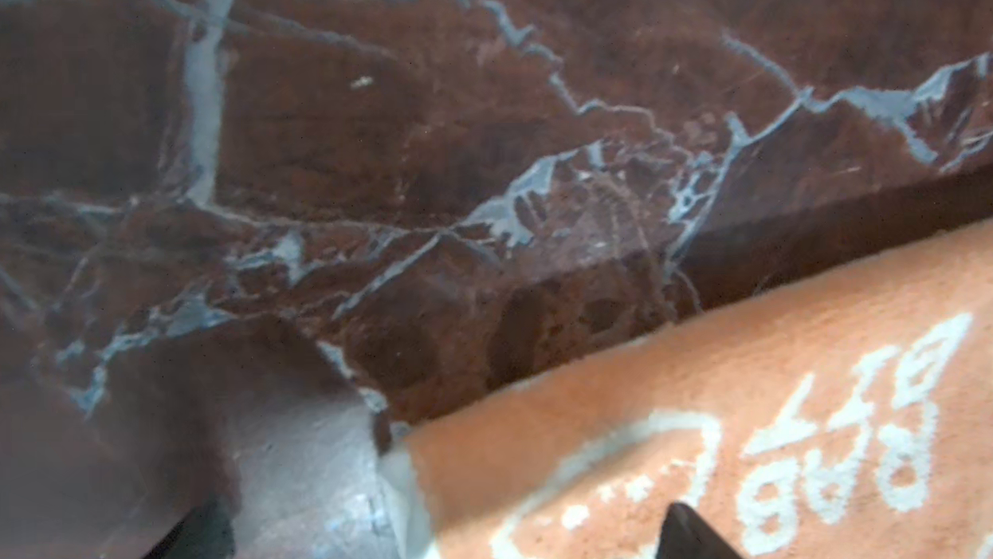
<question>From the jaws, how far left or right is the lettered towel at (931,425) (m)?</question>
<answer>Something like 0.112 metres right.</answer>
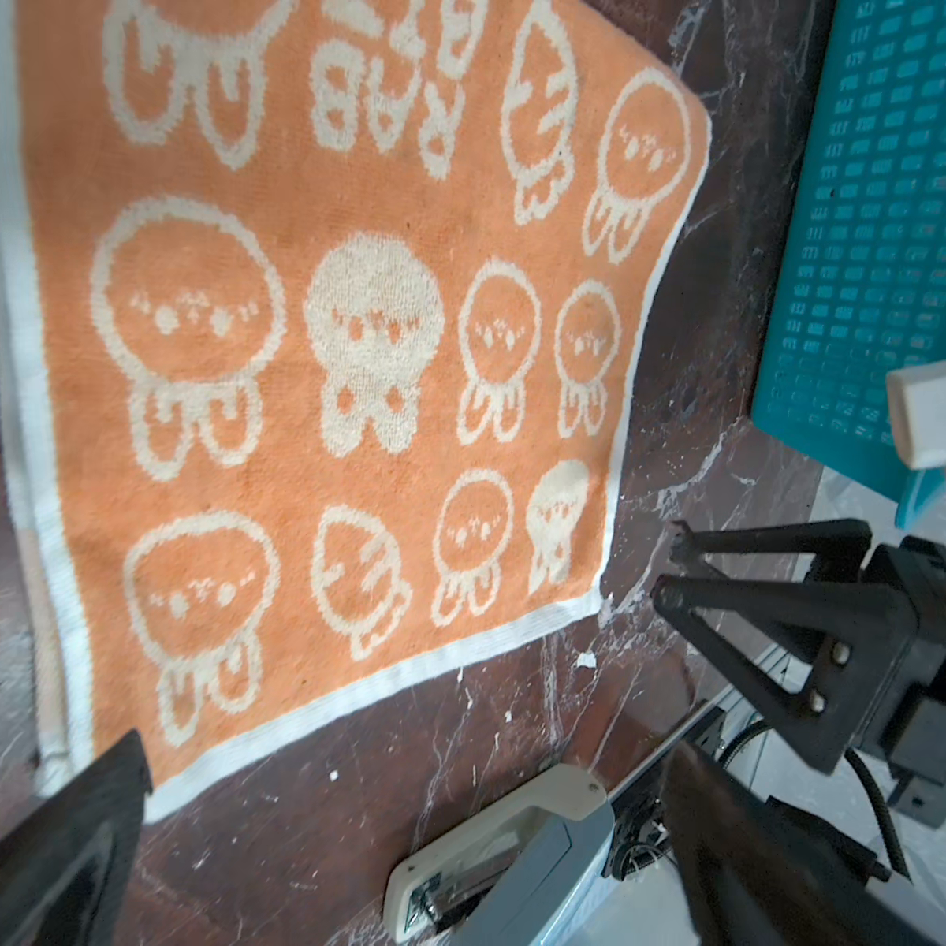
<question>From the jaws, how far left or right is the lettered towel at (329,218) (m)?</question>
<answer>Something like 0.019 metres left.</answer>
